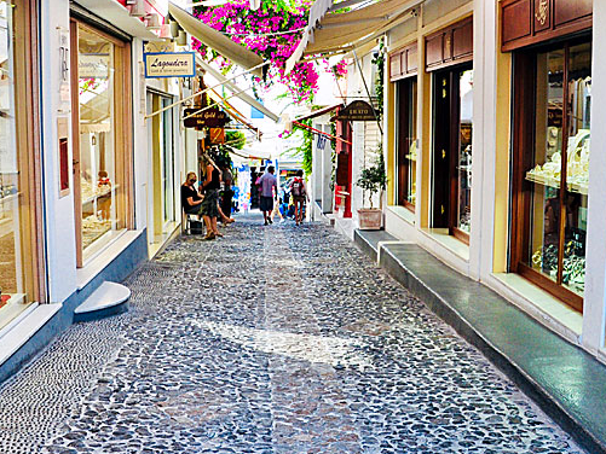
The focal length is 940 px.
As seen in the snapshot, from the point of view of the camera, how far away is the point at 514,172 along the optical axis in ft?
30.1

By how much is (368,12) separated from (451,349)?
5.33 meters

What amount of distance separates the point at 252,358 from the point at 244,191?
4169 centimetres

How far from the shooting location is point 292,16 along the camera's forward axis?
21450 mm

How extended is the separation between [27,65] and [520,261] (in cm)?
490

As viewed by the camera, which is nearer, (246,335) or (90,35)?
(246,335)

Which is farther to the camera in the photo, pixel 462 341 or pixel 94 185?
pixel 94 185

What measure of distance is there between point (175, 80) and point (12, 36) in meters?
9.29

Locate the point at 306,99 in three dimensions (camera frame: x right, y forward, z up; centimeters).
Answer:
(10, 2556, 344)

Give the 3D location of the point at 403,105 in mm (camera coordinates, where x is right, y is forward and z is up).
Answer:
(1665, 15721, 2012)

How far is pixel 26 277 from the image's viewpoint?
312 inches

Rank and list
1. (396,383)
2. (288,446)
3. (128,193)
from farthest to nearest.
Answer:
(128,193) → (396,383) → (288,446)

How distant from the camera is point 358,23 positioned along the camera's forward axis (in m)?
12.0

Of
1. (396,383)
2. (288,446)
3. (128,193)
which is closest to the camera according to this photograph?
(288,446)

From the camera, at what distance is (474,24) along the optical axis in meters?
9.81

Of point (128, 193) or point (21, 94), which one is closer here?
point (21, 94)

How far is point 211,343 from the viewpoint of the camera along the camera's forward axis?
777 cm

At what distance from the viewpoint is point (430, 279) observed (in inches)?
391

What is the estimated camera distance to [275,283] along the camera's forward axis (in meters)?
11.2

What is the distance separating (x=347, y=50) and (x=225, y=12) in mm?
4348

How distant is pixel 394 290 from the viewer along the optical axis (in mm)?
10586

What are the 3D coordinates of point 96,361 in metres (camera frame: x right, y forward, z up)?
(-1.57, 7.13, -1.03)

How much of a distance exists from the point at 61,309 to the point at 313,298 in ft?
9.66
